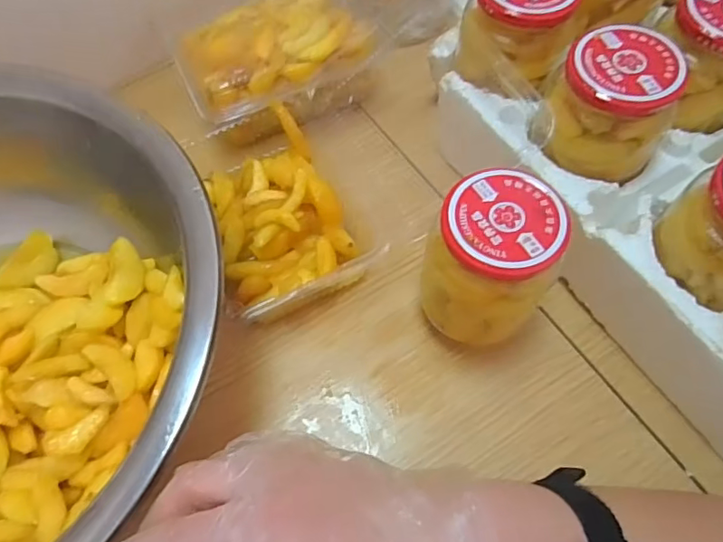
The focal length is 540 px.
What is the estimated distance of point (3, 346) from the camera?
371 millimetres

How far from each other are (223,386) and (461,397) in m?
0.172

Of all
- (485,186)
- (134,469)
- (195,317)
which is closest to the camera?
(134,469)

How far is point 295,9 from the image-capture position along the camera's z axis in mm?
461

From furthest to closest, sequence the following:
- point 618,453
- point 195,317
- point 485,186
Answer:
point 618,453, point 485,186, point 195,317

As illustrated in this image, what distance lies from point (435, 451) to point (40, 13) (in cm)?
54.8

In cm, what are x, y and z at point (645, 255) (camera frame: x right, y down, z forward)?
(18.1, -0.9, 34.8)

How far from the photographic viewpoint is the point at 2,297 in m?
0.401

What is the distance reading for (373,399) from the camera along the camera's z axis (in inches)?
14.94

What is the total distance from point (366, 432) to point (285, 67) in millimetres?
295

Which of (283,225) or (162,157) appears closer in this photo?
(162,157)

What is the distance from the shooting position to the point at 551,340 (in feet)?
1.306

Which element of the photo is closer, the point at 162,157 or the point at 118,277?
the point at 162,157

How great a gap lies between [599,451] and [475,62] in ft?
0.960

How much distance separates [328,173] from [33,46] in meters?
0.322

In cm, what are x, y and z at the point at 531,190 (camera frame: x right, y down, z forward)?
(9.9, -4.6, 31.8)

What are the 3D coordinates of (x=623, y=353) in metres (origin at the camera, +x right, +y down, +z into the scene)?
(0.189, 0.061, 0.389)

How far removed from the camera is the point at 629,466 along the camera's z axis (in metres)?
0.347

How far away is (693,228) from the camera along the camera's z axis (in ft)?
1.075

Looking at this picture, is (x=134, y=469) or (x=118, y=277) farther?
(x=118, y=277)

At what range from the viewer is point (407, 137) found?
0.493 metres

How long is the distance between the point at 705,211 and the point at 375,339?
0.732 feet

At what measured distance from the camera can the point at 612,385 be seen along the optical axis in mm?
381
